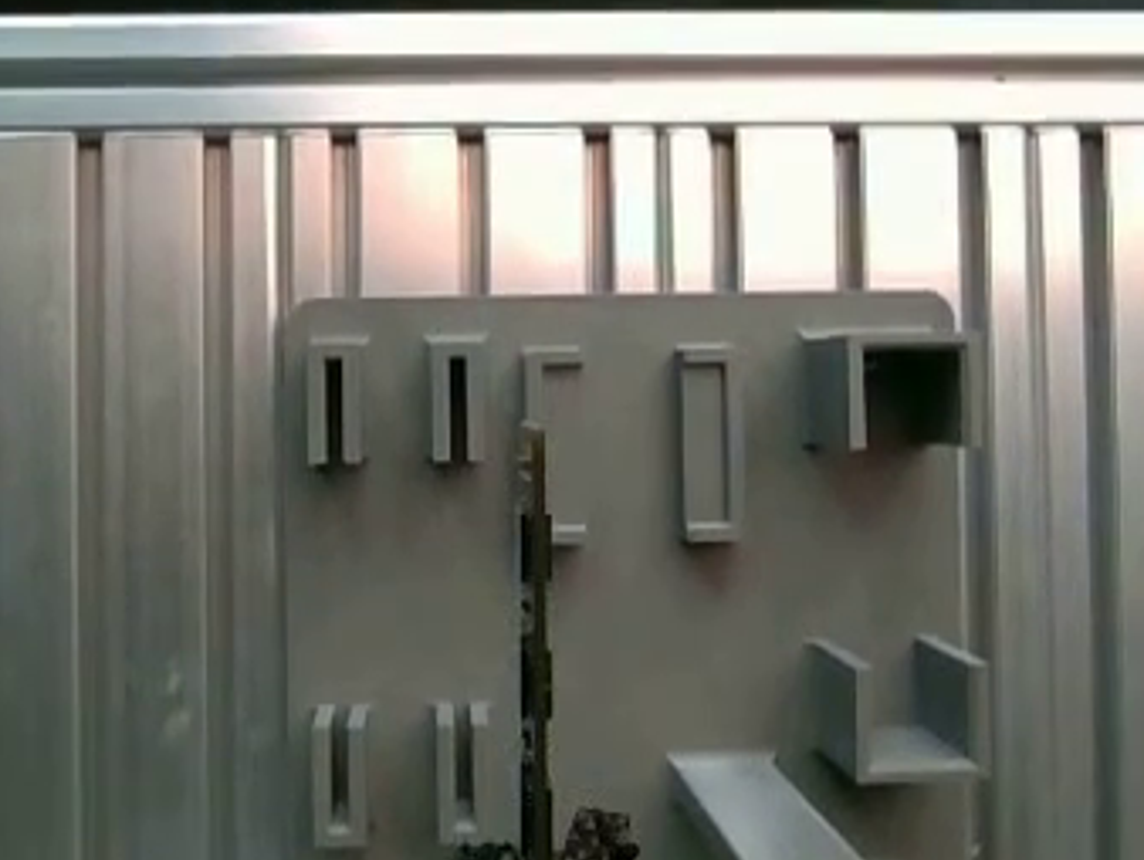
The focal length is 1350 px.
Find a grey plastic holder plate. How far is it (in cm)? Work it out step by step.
Location: (756, 529)
Opposite edges: (288, 665), (965, 656)
Size in the image = √((965 − 288)² + (665 − 656)²) = 677 px
True size ≈ 20.0 cm
Distance = focal length × true size / size in the image = 1350 × 20.0 / 677 = 39.9 cm
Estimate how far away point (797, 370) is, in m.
0.415
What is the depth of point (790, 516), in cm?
41.3
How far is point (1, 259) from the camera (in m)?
0.417
